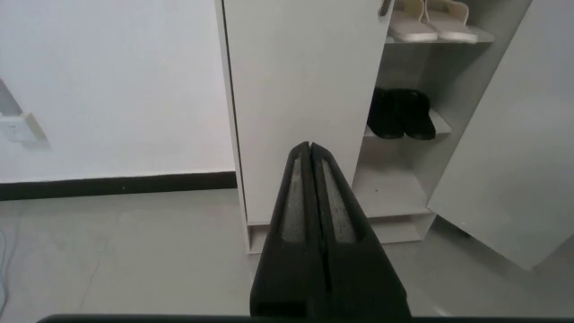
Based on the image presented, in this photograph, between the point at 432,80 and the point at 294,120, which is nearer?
the point at 294,120

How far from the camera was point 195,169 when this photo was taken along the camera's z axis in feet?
3.100

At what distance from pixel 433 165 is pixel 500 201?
0.178 m

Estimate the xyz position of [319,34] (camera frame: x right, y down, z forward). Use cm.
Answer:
(5.0, -19.5, 43.6)

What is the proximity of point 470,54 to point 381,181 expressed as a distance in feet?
1.272

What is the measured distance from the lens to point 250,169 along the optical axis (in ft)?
1.938

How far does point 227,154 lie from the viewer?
915 mm

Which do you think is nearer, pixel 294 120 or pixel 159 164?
pixel 294 120

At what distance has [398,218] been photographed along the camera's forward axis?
0.916 m

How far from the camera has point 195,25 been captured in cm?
66.8

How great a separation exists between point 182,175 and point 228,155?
0.553ft

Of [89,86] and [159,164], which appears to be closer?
[89,86]

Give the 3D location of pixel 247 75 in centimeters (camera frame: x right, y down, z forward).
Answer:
(-6.1, -14.0, 46.0)

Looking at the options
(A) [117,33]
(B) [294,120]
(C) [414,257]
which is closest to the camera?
(B) [294,120]

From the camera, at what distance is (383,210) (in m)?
0.786

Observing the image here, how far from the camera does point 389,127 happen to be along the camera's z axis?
0.666 m

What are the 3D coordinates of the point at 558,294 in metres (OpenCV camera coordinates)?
(0.743, 0.353, 0.798)

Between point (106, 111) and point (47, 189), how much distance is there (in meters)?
0.385

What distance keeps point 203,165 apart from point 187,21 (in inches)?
17.03

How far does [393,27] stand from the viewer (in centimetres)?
52.0

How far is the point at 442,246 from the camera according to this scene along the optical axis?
2.890 feet

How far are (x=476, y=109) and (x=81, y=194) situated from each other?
113.1 cm

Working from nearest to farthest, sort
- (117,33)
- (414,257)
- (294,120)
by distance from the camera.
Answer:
(294,120) → (117,33) → (414,257)
